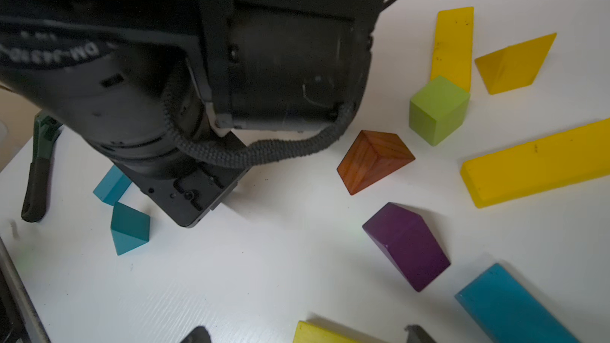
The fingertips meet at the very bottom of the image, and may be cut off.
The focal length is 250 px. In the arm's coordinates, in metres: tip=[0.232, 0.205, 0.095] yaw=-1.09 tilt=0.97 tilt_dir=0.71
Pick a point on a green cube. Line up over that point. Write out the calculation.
Green cube: pixel (439, 104)
Going straight down, the gripper lands at: (342, 341)
Error right in the image ≈ 0.084 m
Error up in the image ≈ 0.144 m
Image right, in the arm's axes = (cos(yaw), sin(yaw)) = (cos(-1.09), sin(-1.09)) = (0.462, -0.887)
Image up, in the arm's axes = (-sin(yaw), cos(yaw)) = (0.887, 0.462)
Move = error right * image right + error up * image up = 0.084 * (0.462, -0.887) + 0.144 * (0.887, 0.462) = (0.167, -0.008) m
Goal = tip + move = (0.232, 0.205) + (0.167, -0.008) = (0.399, 0.197) m
Length of the move = sqrt(0.167^2 + (-0.008)^2) = 0.167 m
Lined up to begin with (within 0.02 m)? 0.167 >= 0.02, so no
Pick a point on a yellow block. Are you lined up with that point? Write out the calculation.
Yellow block: pixel (597, 150)
Going straight down, the gripper lands at: (342, 341)
Error right in the image ≈ 0.165 m
Error up in the image ≈ 0.099 m
Image right, in the arm's axes = (cos(yaw), sin(yaw)) = (cos(-1.09), sin(-1.09)) = (0.462, -0.887)
Image up, in the arm's axes = (-sin(yaw), cos(yaw)) = (0.887, 0.462)
Move = error right * image right + error up * image up = 0.165 * (0.462, -0.887) + 0.099 * (0.887, 0.462) = (0.164, -0.101) m
Goal = tip + move = (0.232, 0.205) + (0.164, -0.101) = (0.396, 0.104) m
Length of the move = sqrt(0.164^2 + (-0.101)^2) = 0.193 m
Lined up (within 0.02 m)? 0.193 >= 0.02, so no
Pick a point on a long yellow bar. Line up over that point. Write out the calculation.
Long yellow bar: pixel (452, 46)
Going straight down, the gripper lands at: (342, 341)
Error right in the image ≈ 0.111 m
Error up in the image ≈ 0.215 m
Image right, in the arm's axes = (cos(yaw), sin(yaw)) = (cos(-1.09), sin(-1.09)) = (0.462, -0.887)
Image up, in the arm's axes = (-sin(yaw), cos(yaw)) = (0.887, 0.462)
Move = error right * image right + error up * image up = 0.111 * (0.462, -0.887) + 0.215 * (0.887, 0.462) = (0.242, 0.001) m
Goal = tip + move = (0.232, 0.205) + (0.242, 0.001) = (0.474, 0.206) m
Length of the move = sqrt(0.242^2 + 0.001^2) = 0.242 m
Lined up to begin with (within 0.02 m)? 0.242 >= 0.02, so no
